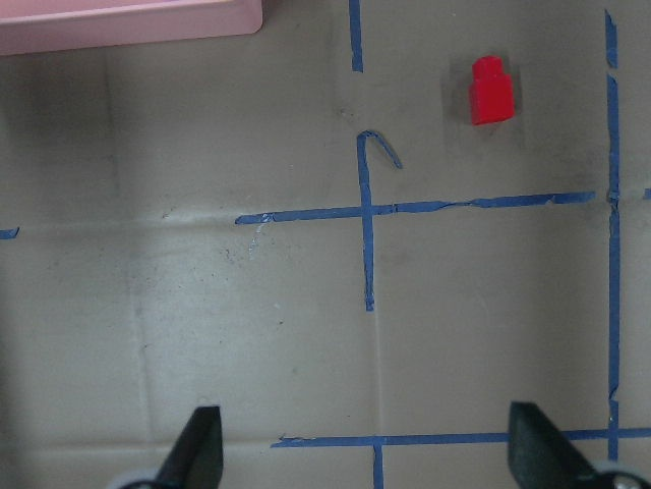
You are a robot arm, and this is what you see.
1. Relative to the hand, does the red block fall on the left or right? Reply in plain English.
That's right.
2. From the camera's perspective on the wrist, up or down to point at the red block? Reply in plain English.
I'd say up.
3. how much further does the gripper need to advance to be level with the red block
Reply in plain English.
Around 11.2 inches to go.
